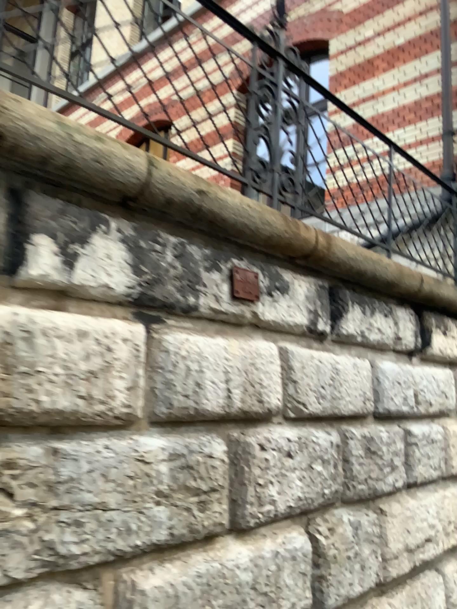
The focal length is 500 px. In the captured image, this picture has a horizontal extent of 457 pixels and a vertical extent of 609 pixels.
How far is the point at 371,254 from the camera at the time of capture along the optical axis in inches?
124

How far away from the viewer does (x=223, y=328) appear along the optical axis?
7.76ft

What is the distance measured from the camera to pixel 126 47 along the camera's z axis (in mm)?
2145

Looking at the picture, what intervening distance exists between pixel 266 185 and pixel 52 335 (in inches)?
61.6

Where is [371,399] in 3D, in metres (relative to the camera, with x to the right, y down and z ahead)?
(0.90, 0.64, 3.14)

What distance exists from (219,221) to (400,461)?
202cm

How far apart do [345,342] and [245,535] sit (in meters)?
1.33

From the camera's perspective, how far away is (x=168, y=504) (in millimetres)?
1866

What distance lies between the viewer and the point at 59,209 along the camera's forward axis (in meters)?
1.75

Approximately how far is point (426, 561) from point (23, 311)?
10.2 ft

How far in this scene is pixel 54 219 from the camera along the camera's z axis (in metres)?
1.74

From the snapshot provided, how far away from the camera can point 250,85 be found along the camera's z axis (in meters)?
2.74

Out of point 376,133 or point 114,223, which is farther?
point 376,133

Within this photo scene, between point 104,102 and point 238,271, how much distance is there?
0.94 meters

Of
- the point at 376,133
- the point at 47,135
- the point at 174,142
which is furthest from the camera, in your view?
the point at 376,133

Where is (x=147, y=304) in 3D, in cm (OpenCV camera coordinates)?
(-32, 3, 202)

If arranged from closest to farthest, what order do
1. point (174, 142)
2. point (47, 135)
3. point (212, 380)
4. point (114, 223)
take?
point (47, 135)
point (114, 223)
point (212, 380)
point (174, 142)

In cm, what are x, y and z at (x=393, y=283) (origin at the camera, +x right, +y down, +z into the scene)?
(107, -10, 328)

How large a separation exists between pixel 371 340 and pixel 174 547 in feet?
6.29

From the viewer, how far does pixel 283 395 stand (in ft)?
8.09

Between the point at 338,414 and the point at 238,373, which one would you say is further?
the point at 338,414

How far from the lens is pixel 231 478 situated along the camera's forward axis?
2.19 m

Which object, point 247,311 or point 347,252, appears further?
point 347,252
